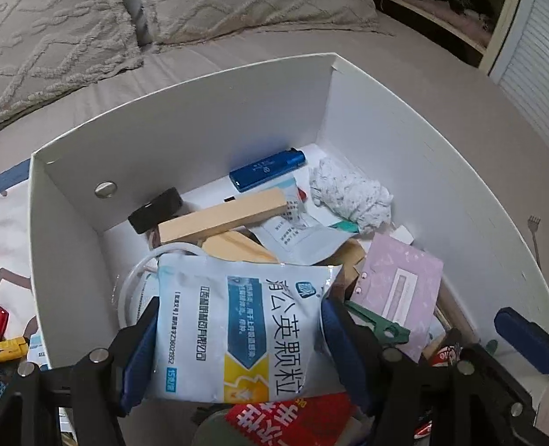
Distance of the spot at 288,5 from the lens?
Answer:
Around 494 mm.
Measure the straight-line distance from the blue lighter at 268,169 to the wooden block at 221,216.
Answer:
That's roughly 89 mm.
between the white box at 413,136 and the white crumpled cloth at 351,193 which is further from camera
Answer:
I'd go with the white crumpled cloth.
